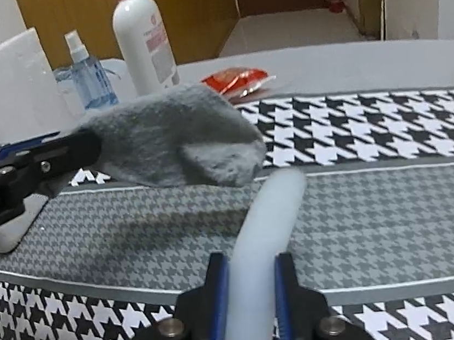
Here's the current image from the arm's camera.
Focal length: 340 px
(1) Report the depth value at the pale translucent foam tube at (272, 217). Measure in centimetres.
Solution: 14 centimetres
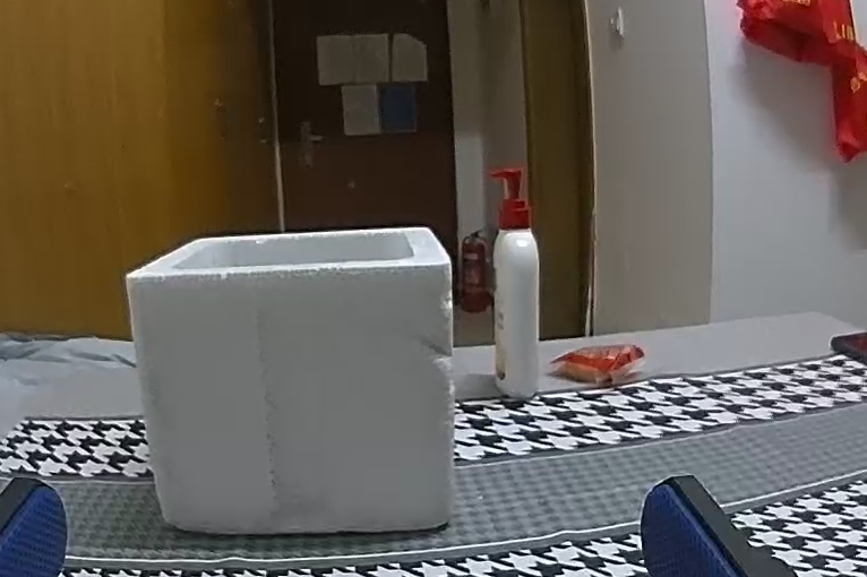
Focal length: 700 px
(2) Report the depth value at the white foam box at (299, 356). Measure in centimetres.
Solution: 38 centimetres
